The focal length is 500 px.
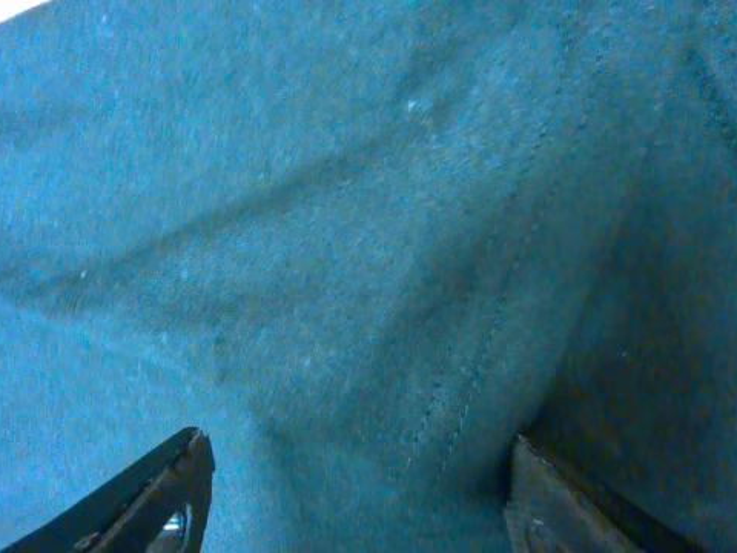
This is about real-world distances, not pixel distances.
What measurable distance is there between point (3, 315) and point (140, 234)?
61 mm

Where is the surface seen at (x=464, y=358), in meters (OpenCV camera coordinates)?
(0.020, 0.017, 0.105)

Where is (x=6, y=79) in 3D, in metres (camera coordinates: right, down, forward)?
(-0.116, -0.063, 0.154)

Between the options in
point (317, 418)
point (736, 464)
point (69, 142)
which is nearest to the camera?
point (736, 464)

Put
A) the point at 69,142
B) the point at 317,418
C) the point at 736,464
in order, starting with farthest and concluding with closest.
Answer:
1. the point at 69,142
2. the point at 317,418
3. the point at 736,464

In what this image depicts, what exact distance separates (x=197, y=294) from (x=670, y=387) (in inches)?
4.23

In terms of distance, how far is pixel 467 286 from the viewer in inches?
4.14

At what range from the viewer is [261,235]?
0.122 meters

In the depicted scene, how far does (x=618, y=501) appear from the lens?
65 millimetres

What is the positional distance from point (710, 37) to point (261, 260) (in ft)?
0.333

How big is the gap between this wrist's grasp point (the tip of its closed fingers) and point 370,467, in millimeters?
19

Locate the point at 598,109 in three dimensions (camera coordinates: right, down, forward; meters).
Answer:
(0.044, -0.032, 0.097)

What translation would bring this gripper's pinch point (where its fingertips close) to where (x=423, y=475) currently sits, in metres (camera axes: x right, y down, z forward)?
(0.015, 0.008, 0.013)

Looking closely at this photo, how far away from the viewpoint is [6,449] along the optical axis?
0.153 metres

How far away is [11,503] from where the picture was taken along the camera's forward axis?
0.498ft

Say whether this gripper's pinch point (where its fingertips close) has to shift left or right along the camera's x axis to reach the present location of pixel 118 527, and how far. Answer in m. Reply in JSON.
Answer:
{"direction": "left", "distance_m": 0.028}

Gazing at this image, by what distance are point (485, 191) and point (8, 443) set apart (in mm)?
162

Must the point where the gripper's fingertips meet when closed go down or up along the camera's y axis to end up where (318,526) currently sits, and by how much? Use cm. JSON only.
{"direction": "down", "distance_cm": 2.4}

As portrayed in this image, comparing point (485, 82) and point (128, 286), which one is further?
point (128, 286)

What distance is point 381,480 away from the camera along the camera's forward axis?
0.111 metres

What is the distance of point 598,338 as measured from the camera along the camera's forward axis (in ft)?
0.317

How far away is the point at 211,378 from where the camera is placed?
4.99 inches

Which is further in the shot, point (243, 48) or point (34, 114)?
point (34, 114)

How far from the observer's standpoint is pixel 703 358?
0.298 feet

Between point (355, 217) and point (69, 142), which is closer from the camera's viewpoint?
point (355, 217)

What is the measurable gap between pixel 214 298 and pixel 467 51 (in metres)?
0.083

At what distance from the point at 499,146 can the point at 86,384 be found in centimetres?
12.9
